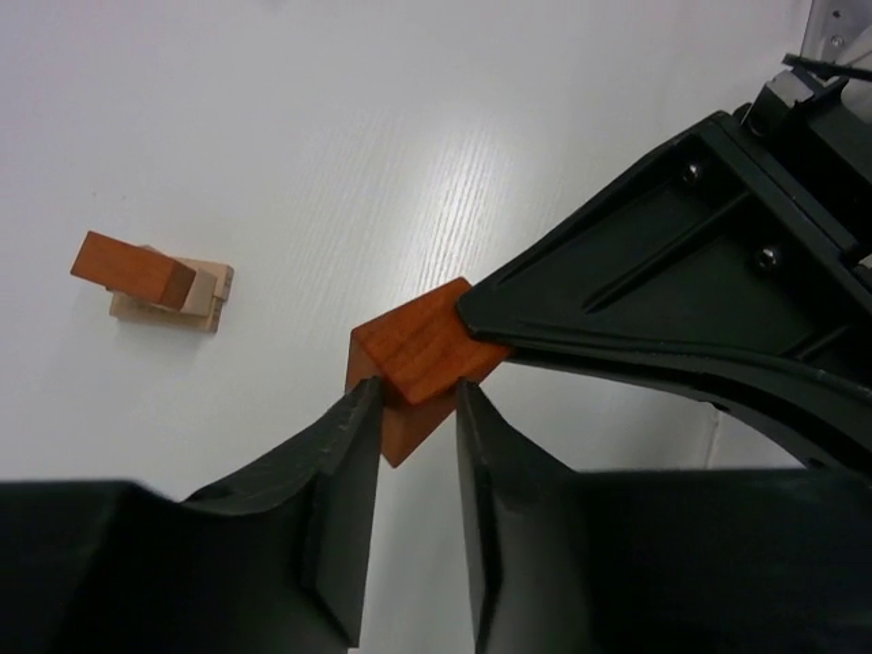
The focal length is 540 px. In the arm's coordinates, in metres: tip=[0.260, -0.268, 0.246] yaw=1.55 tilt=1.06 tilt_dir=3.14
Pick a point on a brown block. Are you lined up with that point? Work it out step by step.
Brown block: at (134, 271)
Going straight down, the gripper lands at: (416, 393)
Error right in the image: about -0.185 m
Error up in the image: about 0.087 m
Image right, in the arm's axes = (cos(yaw), sin(yaw)) = (cos(1.55), sin(1.55)) = (0.021, 1.000)
Image up, in the arm's axes = (-sin(yaw), cos(yaw)) = (-1.000, 0.021)
Move = error right * image right + error up * image up = -0.185 * (0.021, 1.000) + 0.087 * (-1.000, 0.021) = (-0.091, -0.183) m
Goal = tip + move = (0.260, -0.268) + (-0.091, -0.183) = (0.169, -0.451) m
Length of the move = sqrt((-0.091)^2 + (-0.183)^2) = 0.204 m
Lined up (within 0.02 m)? 0.204 >= 0.02, so no
